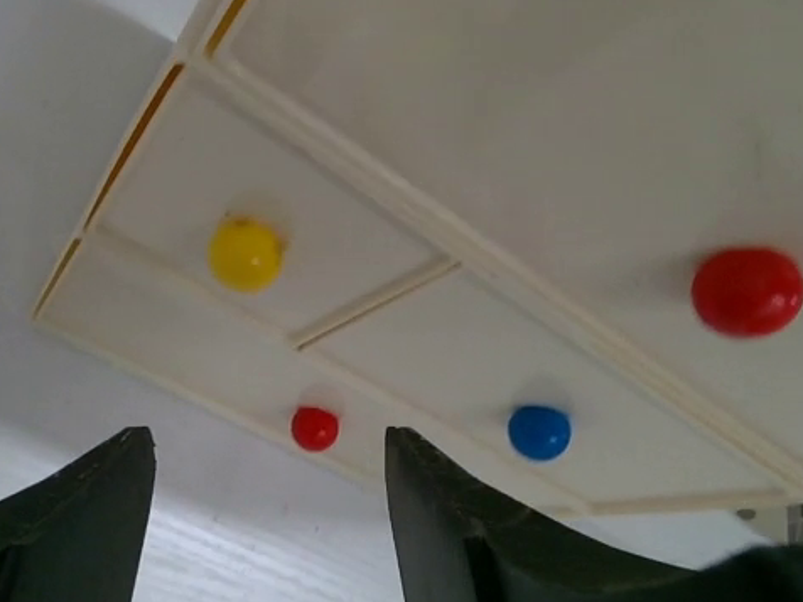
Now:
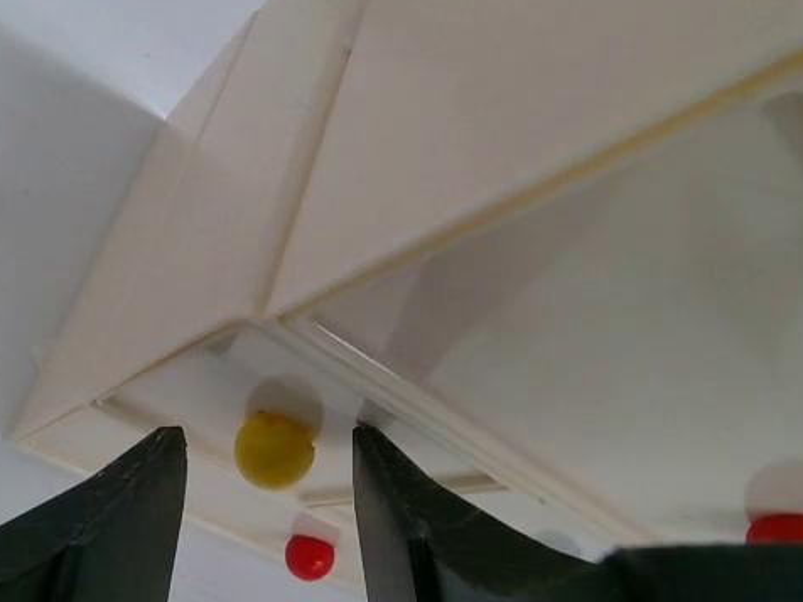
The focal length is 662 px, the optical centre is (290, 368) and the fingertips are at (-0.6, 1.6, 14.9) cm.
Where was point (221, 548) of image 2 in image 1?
[231, 433]
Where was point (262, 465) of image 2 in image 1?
[234, 271]
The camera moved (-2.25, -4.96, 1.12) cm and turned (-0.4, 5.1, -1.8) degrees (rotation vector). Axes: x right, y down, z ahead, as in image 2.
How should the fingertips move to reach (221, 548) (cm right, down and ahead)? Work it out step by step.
In image 1: (231, 433)
Lens distortion: small
With the camera's turn undone = (231, 433) rotated by (0.4, -5.1, 1.8) degrees = (169, 426)
Disparity in y = 426 - 548 = -122 px
Pixels from centre = 426 - 368 = 58 px
Depth = (focal length * move down - pixels from centre * move ahead) / disparity = (662 * (-4.96) - 58 * 1.12) / (-122) = (-3283.52 - 64.96) / (-122) = -3348.48 / (-122) = 27.4 cm
Right of the camera = (x - centre x) * depth / focal length = (221 - 290) * 27.4 / 662 = -2.9 cm
Down from the camera = (y - centre y) * depth / focal length = (548 - 368) * 27.4 / 662 = 7.5 cm
From the fingertips = (right, down, depth) - fingertips = (-2.9, 7.5, 27.4) - (-0.6, 1.6, 14.9) = (-2.3, 5.9, 12.5) cm
Between the fingers? no
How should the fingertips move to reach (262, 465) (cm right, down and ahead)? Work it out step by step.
In image 1: (234, 271)
Lens distortion: small
With the camera's turn undone = (234, 271) rotated by (0.4, -5.1, 1.8) degrees = (177, 262)
Disparity in y = 262 - 465 = -203 px
Pixels from centre = 262 - 368 = -106 px
Depth = (focal length * move down - pixels from centre * move ahead) / disparity = (662 * (-4.96) - (-106) * 1.12) / (-203) = (-3283.52 - (-118.72)) / (-203) = -3164.8 / (-203) = 15.6 cm
Right of the camera = (x - centre x) * depth / focal length = (262 - 290) * 15.6 / 662 = -0.7 cm
Down from the camera = (y - centre y) * depth / focal length = (465 - 368) * 15.6 / 662 = 2.3 cm
From the fingertips = (right, down, depth) - fingertips = (-0.7, 2.3, 15.6) - (-0.6, 1.6, 14.9) = (-0.1, 0.7, 0.7) cm
Between the fingers? yes
